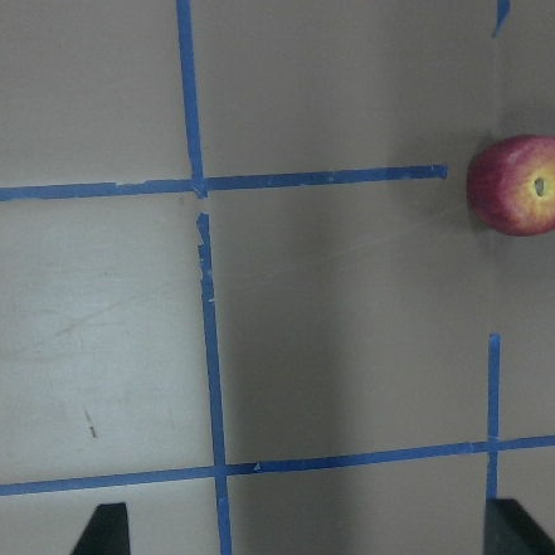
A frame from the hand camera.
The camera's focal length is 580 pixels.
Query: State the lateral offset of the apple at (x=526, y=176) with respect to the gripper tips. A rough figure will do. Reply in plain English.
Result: To line the gripper up with the apple at (x=526, y=176), it needs to move 17 cm right.
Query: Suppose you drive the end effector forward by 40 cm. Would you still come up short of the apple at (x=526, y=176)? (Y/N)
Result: N
